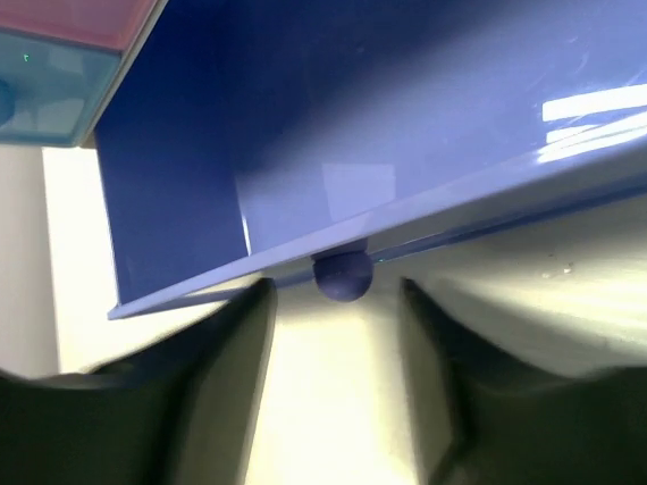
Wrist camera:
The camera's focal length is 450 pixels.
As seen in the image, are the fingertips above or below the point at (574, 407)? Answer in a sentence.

The fingertips appear above the point at (574, 407) in the image.

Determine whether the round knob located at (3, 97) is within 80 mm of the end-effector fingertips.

No

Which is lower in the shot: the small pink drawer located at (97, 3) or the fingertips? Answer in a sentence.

The fingertips are lower in the shot.

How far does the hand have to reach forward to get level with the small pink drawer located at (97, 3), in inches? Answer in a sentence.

The axial distance from the jaws to the small pink drawer located at (97, 3) is 1.8 in.

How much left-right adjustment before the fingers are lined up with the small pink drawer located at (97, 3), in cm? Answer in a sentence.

Relative to the jaws, the side-to-side position of the small pink drawer located at (97, 3) is 6.6 cm left.

